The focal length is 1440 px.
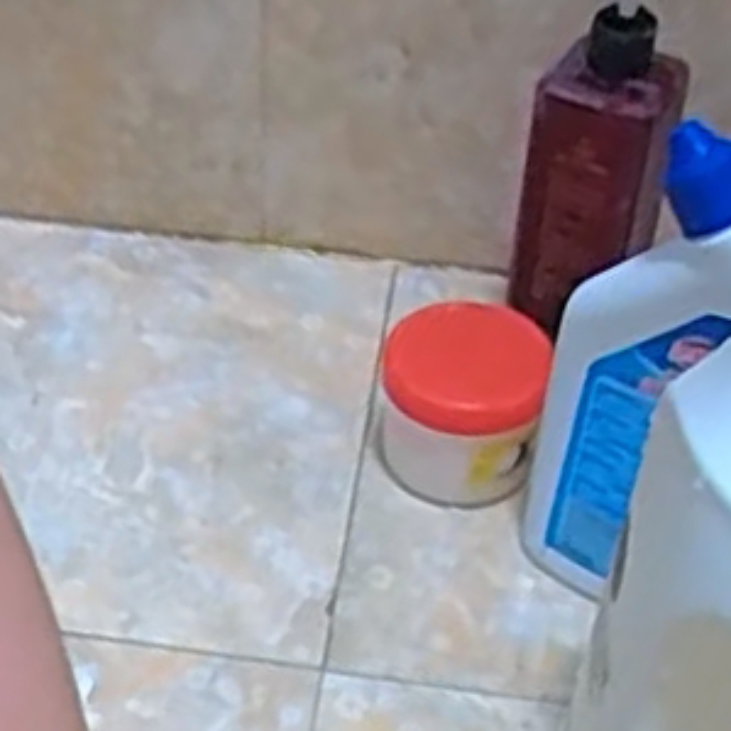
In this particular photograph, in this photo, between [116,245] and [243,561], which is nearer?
[243,561]

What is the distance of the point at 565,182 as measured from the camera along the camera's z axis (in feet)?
2.36

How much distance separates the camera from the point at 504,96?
785 millimetres

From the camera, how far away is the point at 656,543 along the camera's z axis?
43.5 centimetres

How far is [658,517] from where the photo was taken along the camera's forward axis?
43.4cm

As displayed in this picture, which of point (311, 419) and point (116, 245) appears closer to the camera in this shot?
point (311, 419)

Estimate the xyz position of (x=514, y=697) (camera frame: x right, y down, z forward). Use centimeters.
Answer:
(6.5, 14.5, 61.9)

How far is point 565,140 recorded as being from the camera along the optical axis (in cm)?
70.5

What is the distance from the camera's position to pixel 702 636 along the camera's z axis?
0.40 metres

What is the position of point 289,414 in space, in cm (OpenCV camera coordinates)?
(-4.0, 2.6, 74.9)

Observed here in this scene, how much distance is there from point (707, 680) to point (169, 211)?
1.715 ft

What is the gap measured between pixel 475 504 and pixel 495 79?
0.768ft

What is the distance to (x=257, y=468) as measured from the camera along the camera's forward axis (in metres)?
0.72

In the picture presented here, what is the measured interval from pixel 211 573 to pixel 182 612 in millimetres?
25

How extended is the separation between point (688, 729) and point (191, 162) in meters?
0.50

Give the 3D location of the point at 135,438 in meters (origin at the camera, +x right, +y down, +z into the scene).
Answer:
(-0.117, 0.037, 0.728)

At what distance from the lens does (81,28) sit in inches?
30.67

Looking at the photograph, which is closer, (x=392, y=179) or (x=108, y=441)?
(x=108, y=441)

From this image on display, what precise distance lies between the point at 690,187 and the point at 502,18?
238mm

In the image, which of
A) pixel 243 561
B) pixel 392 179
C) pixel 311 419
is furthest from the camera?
pixel 392 179

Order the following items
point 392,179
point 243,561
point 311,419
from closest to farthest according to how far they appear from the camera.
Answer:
point 243,561 → point 311,419 → point 392,179

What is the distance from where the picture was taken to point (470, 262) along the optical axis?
2.779 ft

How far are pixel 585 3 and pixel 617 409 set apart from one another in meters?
0.22
